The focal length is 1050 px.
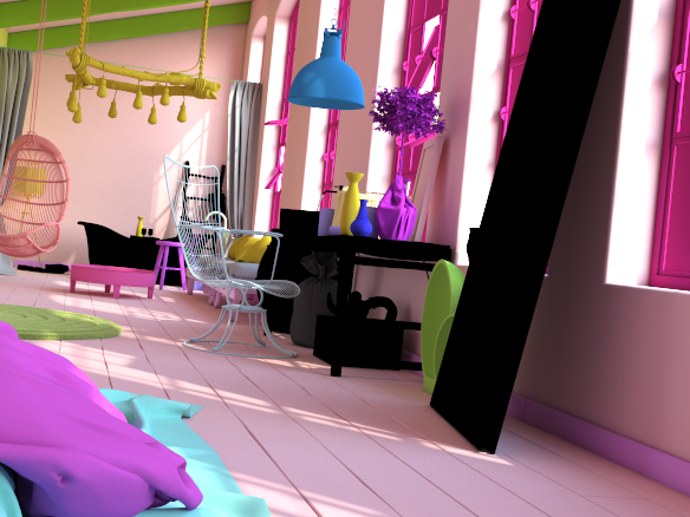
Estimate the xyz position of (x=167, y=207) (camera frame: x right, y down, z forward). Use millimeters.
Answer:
(-2558, -739, 14912)

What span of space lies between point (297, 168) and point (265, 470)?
24.8ft

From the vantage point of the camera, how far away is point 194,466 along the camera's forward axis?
10.9 feet

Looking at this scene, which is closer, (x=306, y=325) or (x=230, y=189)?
(x=306, y=325)

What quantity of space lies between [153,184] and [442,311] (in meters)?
9.56

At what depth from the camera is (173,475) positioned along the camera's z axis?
98.0 inches

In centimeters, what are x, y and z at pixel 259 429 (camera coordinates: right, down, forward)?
(-34, 67, 414)

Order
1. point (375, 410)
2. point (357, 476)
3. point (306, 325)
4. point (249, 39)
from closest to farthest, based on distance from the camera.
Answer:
point (357, 476) → point (375, 410) → point (306, 325) → point (249, 39)

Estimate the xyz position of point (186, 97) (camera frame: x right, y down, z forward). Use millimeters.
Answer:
(-2288, -2325, 14921)

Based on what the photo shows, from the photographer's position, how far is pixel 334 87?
681 cm

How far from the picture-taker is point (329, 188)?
10.3 metres

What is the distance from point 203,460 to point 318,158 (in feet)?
23.8

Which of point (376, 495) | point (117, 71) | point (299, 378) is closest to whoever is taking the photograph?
point (376, 495)

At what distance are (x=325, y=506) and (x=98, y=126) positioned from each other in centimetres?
1236

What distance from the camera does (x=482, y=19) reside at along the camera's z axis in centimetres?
624

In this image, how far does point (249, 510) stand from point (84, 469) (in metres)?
0.71

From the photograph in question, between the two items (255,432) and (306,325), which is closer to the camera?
(255,432)

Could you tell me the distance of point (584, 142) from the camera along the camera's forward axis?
4.82 meters

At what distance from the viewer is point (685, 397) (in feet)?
12.8

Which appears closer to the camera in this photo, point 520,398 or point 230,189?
point 520,398

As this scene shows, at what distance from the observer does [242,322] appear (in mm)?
9080

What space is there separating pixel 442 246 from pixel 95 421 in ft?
12.5

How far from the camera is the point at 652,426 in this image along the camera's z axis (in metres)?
4.09
